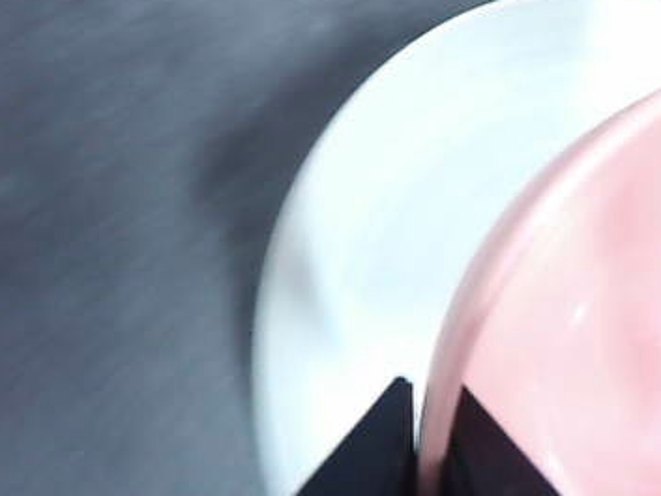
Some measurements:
(1) Estimate how far from the lens the spot at (201, 8) is.
Solution: about 242mm
(2) I need the actual distance from the spot at (281, 145) to the spot at (538, 145), not the on-screen one.
Solution: about 77mm
(3) What's the straight distance from the spot at (141, 362) over to the spot at (201, 8)?
Solution: about 98mm
